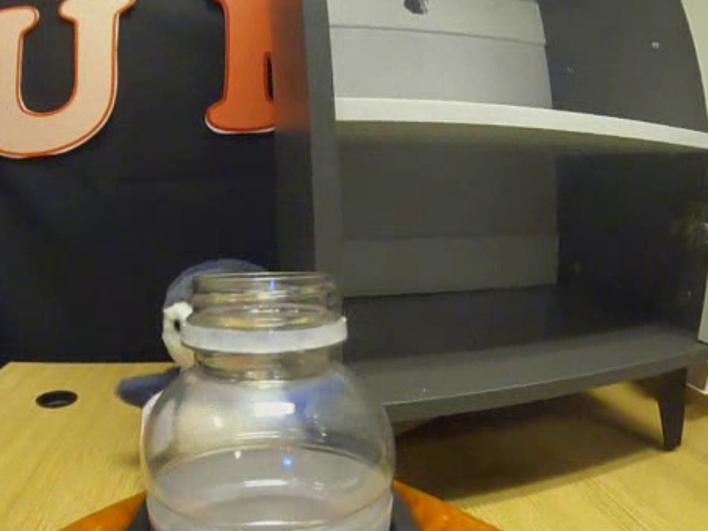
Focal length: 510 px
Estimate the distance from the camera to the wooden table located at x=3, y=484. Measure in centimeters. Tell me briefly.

About 33.7 centimetres.

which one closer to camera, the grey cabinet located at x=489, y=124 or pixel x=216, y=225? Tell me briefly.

The grey cabinet located at x=489, y=124, I think.

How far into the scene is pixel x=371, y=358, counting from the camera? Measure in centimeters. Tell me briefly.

38.2 centimetres from the camera.

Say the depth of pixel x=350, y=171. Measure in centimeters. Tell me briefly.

It's about 54.5 centimetres away.

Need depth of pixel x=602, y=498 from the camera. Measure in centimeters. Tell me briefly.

Somewhere near 35.7 centimetres.

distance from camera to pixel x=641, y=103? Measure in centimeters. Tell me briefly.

44.6 centimetres.

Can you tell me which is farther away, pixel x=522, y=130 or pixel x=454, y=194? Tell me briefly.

I think pixel x=454, y=194.

